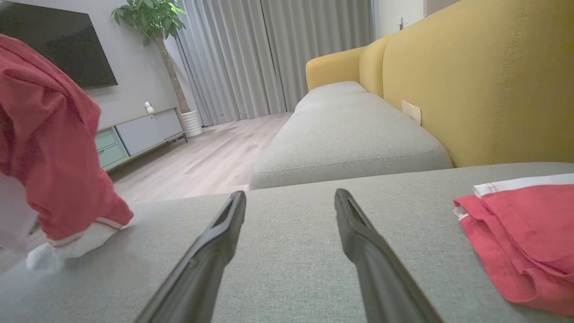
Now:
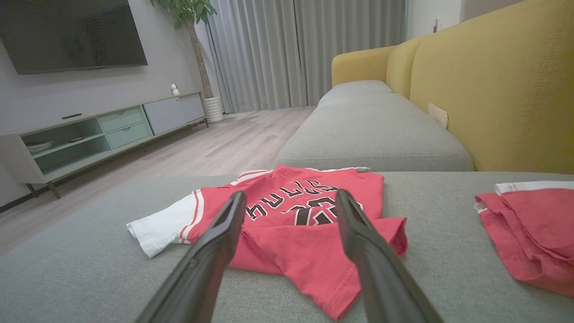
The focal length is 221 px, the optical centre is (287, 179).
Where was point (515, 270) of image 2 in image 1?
[505, 288]
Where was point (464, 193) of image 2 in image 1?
[442, 196]
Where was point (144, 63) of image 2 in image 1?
[114, 82]
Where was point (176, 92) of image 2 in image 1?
[150, 110]
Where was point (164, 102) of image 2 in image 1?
[137, 121]
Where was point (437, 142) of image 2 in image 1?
[412, 140]
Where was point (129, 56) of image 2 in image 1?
[97, 77]
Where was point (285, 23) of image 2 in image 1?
[256, 32]
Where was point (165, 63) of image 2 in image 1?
[136, 81]
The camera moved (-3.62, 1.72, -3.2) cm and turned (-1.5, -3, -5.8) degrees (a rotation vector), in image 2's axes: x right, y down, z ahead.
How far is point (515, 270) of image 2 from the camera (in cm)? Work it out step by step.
Match in image 1: (505, 288)
Lens distortion: too large to triangulate
Depth ≈ 19.5 cm
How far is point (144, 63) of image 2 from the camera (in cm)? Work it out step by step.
Match in image 1: (114, 82)
Lens distortion: small
With the camera's turn undone = (114, 82) rotated by (1.5, 3, 5.8) degrees = (140, 63)
Parallax in x = 140 - 144 = -4 px, too small to triangulate
Depth ≈ 246.9 cm
